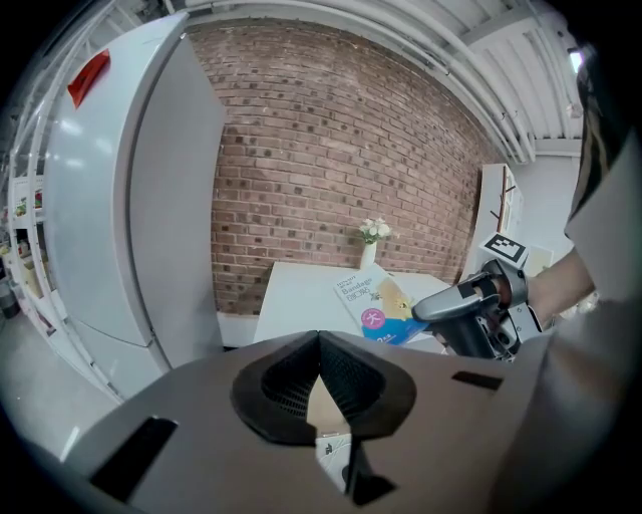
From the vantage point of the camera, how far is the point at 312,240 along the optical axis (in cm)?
87.5

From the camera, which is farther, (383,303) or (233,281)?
(233,281)

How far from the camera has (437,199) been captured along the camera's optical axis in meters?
0.994

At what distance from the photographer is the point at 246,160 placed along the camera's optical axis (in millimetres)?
666

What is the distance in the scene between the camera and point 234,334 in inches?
35.39

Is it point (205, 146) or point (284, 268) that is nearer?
point (205, 146)

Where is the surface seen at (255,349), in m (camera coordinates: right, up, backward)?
(-0.037, -0.053, -0.076)

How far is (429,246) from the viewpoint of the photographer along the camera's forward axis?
1.104 meters

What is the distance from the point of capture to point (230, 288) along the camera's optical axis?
85.2 cm

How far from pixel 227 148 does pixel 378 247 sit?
1.087 meters

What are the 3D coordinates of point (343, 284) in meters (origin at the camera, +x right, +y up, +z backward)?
(0.037, -0.041, -0.233)

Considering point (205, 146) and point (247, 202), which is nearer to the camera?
point (205, 146)

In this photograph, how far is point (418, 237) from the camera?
3.439ft

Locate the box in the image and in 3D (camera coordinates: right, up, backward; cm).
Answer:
[373,307], at (7.2, -6.5, -19.1)

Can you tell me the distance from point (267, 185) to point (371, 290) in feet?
2.507

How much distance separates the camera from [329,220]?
86.2 centimetres

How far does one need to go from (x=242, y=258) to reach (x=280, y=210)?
351 millimetres

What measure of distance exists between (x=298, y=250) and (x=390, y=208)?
662 millimetres
